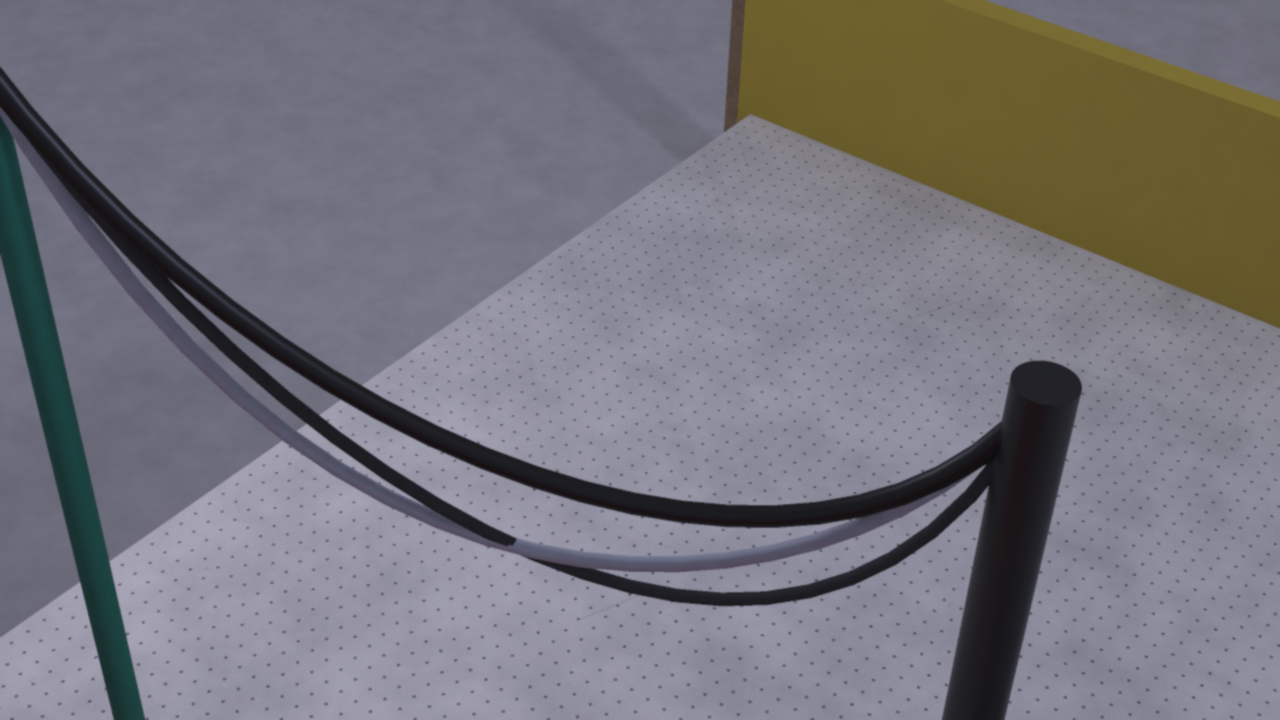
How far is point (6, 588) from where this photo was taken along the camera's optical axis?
6.215 ft

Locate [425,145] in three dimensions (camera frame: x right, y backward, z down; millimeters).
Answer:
(-313, -2602, -313)

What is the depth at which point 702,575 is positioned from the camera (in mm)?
1010

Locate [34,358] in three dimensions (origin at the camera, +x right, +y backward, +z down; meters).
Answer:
(-0.226, -0.666, -0.001)

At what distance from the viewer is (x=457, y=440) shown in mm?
664

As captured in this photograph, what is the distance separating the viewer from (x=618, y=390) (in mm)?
1137

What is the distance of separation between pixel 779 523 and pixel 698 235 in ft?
2.077

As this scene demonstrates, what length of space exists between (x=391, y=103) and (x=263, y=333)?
82.50 inches

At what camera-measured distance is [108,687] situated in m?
0.783

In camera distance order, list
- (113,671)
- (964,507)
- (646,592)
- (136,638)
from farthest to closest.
(136,638), (113,671), (646,592), (964,507)

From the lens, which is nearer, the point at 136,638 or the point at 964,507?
the point at 964,507

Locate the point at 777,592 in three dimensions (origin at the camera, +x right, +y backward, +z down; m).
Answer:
(0.053, -0.687, 0.090)

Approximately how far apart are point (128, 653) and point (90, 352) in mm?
1510

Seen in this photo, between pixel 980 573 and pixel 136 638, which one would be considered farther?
pixel 136 638

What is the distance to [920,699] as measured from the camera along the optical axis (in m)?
0.943

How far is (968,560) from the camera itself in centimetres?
102.5

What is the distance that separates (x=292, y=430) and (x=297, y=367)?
0.036m

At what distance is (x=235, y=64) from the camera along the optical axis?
2.772m

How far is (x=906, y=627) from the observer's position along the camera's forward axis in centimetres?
98.3

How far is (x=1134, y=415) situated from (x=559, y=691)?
427 millimetres

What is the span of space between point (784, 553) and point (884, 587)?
1.153 feet

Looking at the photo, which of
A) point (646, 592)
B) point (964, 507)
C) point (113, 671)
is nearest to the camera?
point (964, 507)
